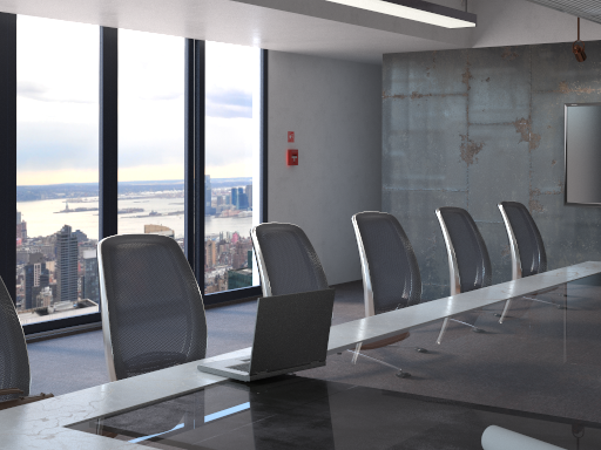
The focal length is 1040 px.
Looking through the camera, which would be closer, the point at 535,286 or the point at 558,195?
the point at 535,286

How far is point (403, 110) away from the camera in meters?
10.8

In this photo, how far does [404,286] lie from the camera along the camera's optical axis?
5815 millimetres

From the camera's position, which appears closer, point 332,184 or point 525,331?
point 525,331

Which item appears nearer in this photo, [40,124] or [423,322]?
[423,322]

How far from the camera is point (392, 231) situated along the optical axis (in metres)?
5.86

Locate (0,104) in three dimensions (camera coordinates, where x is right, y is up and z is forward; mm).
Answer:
(-2301, 920, 7828)

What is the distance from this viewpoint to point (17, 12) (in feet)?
24.8

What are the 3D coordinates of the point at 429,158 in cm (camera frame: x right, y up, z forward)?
(130, 68, 1068)

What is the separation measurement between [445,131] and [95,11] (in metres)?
4.30

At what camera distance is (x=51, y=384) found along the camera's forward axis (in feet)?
21.9

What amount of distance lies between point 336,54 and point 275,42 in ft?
4.44

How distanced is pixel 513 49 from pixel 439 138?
45.6 inches

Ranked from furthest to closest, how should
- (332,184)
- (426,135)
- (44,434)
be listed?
(332,184)
(426,135)
(44,434)

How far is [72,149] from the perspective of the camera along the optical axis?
8.51m

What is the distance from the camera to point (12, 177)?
314 inches

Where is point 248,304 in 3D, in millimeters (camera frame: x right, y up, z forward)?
(-519, -776, 10325)

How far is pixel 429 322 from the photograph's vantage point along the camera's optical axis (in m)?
4.66

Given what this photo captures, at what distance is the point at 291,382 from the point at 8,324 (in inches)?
37.1

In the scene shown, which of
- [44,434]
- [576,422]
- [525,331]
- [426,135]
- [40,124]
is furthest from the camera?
[426,135]

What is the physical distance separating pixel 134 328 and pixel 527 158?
6.81 metres

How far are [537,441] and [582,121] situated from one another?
7.58 meters

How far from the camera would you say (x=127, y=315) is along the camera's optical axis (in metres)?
3.98
